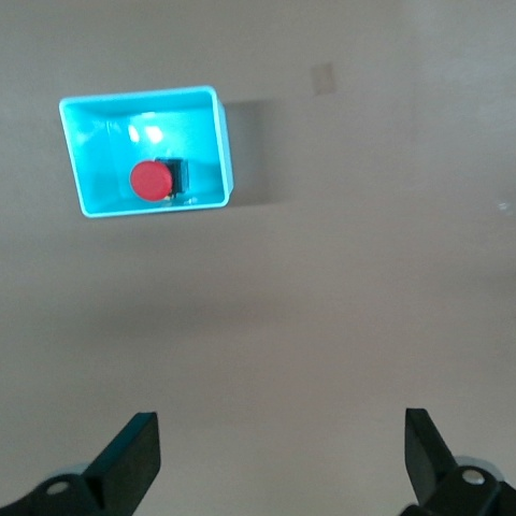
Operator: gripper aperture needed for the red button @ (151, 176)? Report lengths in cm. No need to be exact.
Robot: 4 centimetres
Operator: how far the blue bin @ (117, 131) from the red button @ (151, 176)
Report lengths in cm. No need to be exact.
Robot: 11 centimetres
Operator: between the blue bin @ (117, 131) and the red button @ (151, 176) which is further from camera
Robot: the blue bin
